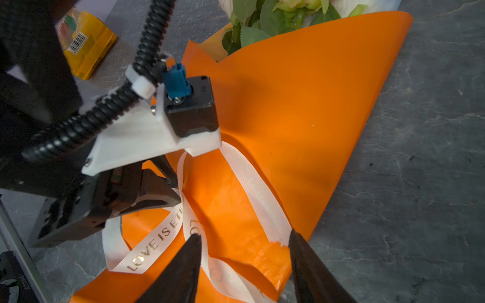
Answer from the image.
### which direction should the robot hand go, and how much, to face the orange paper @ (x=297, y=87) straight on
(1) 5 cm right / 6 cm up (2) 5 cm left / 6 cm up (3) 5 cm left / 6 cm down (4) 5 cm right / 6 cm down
1

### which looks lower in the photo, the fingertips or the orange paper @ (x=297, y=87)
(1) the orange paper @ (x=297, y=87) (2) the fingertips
2

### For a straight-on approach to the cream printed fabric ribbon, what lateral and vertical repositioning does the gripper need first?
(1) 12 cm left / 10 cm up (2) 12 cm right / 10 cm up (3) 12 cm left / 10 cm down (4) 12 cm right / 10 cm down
3

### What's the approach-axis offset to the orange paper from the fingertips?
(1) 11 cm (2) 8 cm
1

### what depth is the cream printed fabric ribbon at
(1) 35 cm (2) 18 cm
2

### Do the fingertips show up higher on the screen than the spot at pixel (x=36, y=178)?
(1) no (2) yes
1

